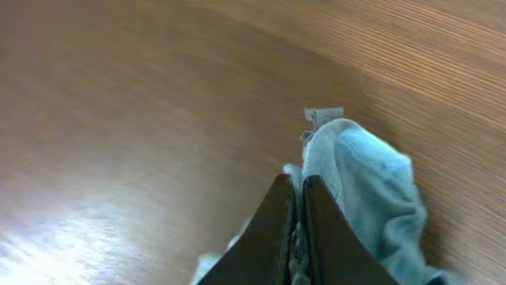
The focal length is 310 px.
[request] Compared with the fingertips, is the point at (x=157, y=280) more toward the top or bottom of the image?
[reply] The point at (x=157, y=280) is nearer the bottom of the image than the fingertips.
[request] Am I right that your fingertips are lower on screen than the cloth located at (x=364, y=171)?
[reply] Yes.
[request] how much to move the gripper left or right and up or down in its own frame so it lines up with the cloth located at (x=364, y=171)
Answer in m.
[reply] Go 0.039 m to the right and 0.035 m down.
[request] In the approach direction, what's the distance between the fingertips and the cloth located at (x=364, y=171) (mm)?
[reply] Close to 79 mm.
